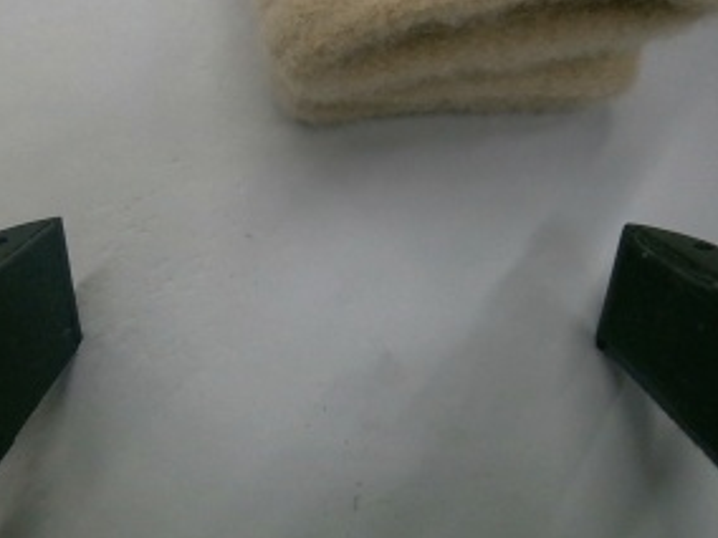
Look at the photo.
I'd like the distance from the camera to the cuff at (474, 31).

Estimated at 0.093 metres.

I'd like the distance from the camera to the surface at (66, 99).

Estimated at 0.110 metres.

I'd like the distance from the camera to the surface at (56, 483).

Estimated at 0.083 metres.

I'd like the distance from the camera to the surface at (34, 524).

Estimated at 0.080 metres.

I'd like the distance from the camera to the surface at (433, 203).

Estimated at 0.110 metres.

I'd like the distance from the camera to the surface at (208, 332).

Estimated at 0.095 metres.

